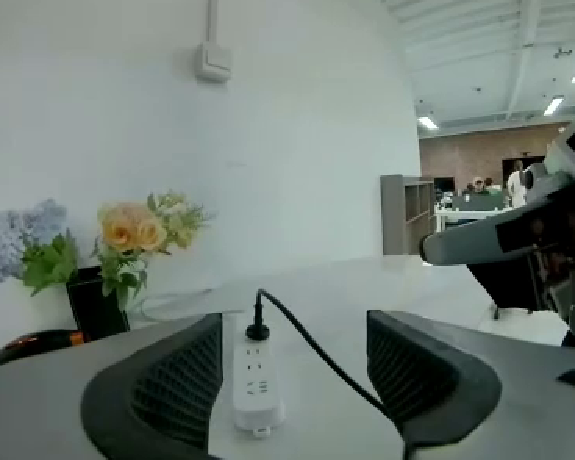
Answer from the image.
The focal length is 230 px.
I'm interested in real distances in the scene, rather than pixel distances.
Euclidean distance pixel 335,2 to pixel 335,138:
86 cm
Euclidean pixel 296,380–the power strip near 253,387:
7 cm
the power strip near 253,387 camera distance:
25 cm
estimated 3D distance, pixel 477,136 to pixel 427,219:
372 cm
Euclidean pixel 200,357–pixel 272,399:
21 cm
